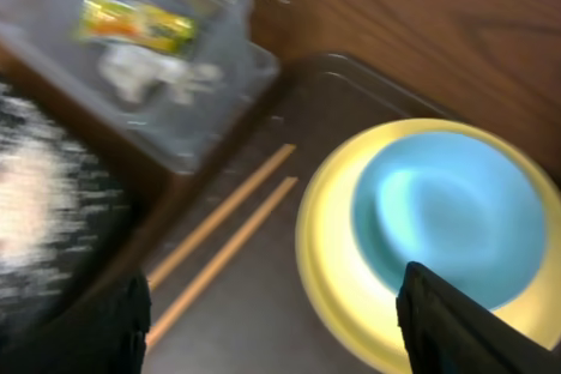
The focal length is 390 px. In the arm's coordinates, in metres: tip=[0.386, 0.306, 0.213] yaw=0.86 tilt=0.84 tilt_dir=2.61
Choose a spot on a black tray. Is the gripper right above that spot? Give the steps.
Black tray: pixel (251, 330)
Where the gripper would land: (321, 312)
Error right in the image ≈ -0.054 m
Error up in the image ≈ -0.014 m
Image right, in the arm's axes = (cos(yaw), sin(yaw)) = (cos(0.86), sin(0.86)) = (0.652, 0.758)
Image up, in the arm's axes = (-sin(yaw), cos(yaw)) = (-0.758, 0.652)
Move = error right · image right + error up · image up = -0.054 · (0.652, 0.758) + (-0.014) · (-0.758, 0.652) = (-0.025, -0.050) m
Target = tip + move = (0.386, 0.306) + (-0.025, -0.050) = (0.361, 0.256) m
Distance to move = √((-0.025)² + (-0.050)²) = 0.056 m
Lined up (within 0.02 m)? 0.056 ≥ 0.02, so no
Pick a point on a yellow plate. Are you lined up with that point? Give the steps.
Yellow plate: pixel (351, 297)
Where the gripper would land: (321, 312)
Error right in the image ≈ 0.022 m
Error up in the image ≈ 0.010 m
Image right, in the arm's axes = (cos(yaw), sin(yaw)) = (cos(0.86), sin(0.86)) = (0.652, 0.758)
Image up, in the arm's axes = (-sin(yaw), cos(yaw)) = (-0.758, 0.652)
Move = error right · image right + error up · image up = 0.022 · (0.652, 0.758) + 0.010 · (-0.758, 0.652) = (0.007, 0.023) m
Target = tip + move = (0.386, 0.306) + (0.007, 0.023) = (0.393, 0.329) m
Distance to move = √(0.007² + 0.023²) = 0.024 m
Lined up (within 0.02 m)? 0.024 ≥ 0.02, so no
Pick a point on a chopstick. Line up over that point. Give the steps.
Chopstick: pixel (216, 265)
Where the gripper would land: (321, 312)
Error right in the image ≈ -0.083 m
Error up in the image ≈ 0.034 m
Image right, in the arm's axes = (cos(yaw), sin(yaw)) = (cos(0.86), sin(0.86)) = (0.652, 0.758)
Image up, in the arm's axes = (-sin(yaw), cos(yaw)) = (-0.758, 0.652)
Move = error right · image right + error up · image up = -0.083 · (0.652, 0.758) + 0.034 · (-0.758, 0.652) = (-0.080, -0.041) m
Target = tip + move = (0.386, 0.306) + (-0.080, -0.041) = (0.306, 0.265) m
Distance to move = √((-0.080)² + (-0.041)²) = 0.090 m
Lined up before the move (within 0.02 m)? 0.090 ≥ 0.02, so no
